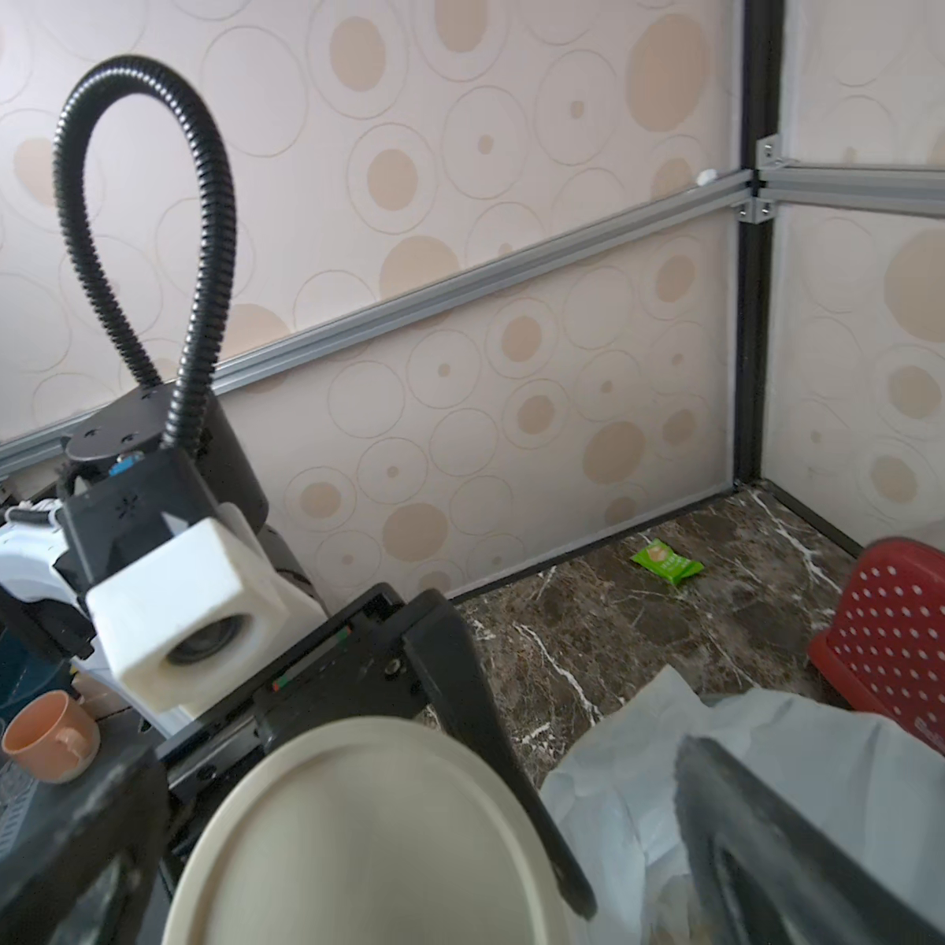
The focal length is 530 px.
Looking at the image, how far left or right of the fingertips is the beige lid at (372, 838), in millimetres? A rough figure will do. Write numbers in words. -> Left: eleven millimetres
wrist camera: gripper needs up or down to point at the beige lid at (372, 838)? -> Down
What's the approach distance from the fingertips to the beige lid at (372, 838), in millimetres? A rough figure will do. Write numbers in words. -> Six millimetres
